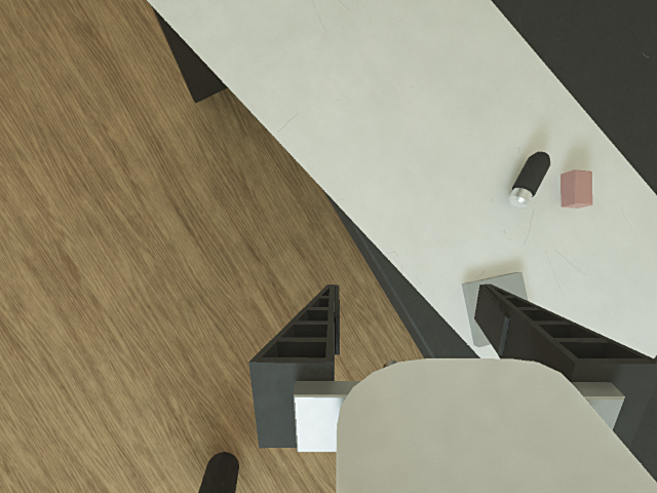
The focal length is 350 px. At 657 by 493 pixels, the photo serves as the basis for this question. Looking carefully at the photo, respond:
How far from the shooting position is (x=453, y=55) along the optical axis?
1.085 ft

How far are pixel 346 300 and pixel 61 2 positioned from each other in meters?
1.190

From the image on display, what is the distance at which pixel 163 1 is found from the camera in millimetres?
289

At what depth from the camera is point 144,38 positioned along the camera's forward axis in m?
1.035

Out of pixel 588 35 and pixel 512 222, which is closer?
pixel 512 222

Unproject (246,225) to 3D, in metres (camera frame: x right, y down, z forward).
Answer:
(-0.243, -0.063, 1.048)

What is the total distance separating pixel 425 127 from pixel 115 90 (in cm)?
104.1

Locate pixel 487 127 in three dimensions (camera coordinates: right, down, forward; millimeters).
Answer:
(149, -112, 331)

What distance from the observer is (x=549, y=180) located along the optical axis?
1.112ft

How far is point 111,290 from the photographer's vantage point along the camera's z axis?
3.197 feet

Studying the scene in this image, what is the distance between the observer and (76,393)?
3.094 ft

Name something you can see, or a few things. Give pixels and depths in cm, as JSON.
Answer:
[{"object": "block", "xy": [576, 189], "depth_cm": 32.3}, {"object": "plug", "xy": [530, 179], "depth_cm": 31.4}]

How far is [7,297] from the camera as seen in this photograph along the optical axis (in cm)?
93.2

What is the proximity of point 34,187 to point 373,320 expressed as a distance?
102.8 centimetres

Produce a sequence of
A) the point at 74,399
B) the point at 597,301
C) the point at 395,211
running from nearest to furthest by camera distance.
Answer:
the point at 395,211 < the point at 597,301 < the point at 74,399

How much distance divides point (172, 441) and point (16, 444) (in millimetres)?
383

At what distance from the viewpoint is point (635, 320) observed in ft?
1.130

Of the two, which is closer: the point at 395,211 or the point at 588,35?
the point at 395,211
